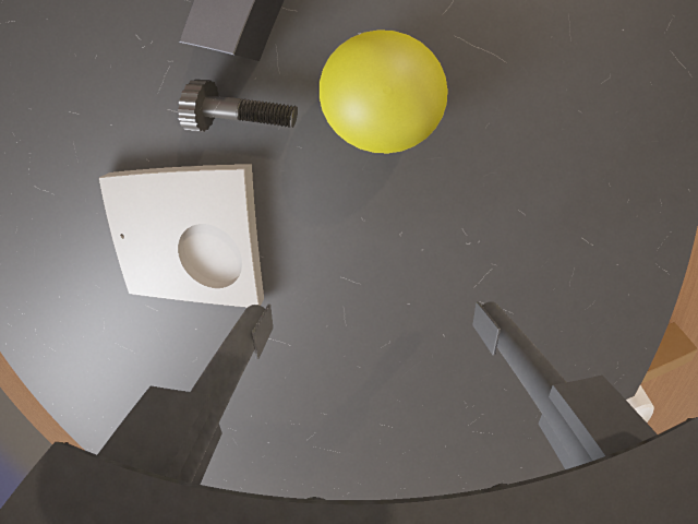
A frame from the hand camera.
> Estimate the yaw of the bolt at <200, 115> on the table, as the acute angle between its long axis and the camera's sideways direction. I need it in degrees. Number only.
12
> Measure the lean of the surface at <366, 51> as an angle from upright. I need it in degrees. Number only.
53
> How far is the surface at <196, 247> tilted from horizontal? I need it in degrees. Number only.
0
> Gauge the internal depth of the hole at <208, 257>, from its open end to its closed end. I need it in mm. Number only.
9
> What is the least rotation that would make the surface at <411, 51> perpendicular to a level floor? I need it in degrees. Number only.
47
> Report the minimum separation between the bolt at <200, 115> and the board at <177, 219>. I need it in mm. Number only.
22
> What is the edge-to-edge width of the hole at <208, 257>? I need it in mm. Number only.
47
